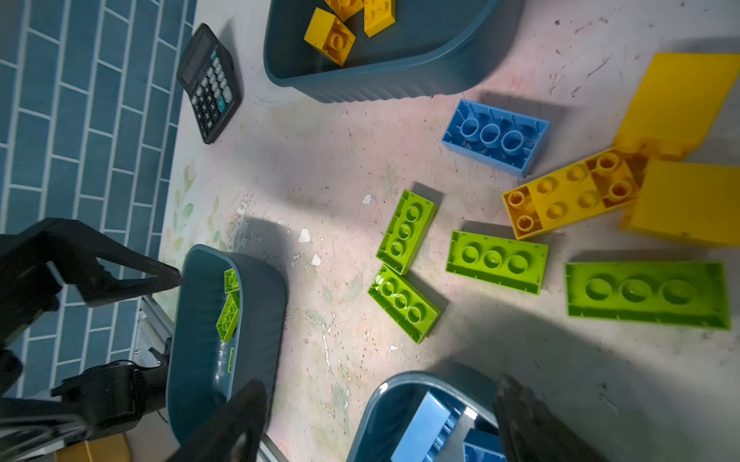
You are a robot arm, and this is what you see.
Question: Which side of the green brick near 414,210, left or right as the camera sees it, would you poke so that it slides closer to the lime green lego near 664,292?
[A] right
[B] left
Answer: B

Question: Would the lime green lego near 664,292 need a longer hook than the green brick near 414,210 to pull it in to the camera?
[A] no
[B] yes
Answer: A

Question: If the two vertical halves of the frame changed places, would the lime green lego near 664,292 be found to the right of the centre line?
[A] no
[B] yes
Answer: A

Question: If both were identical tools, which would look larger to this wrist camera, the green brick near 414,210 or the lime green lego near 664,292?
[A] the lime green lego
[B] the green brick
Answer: A

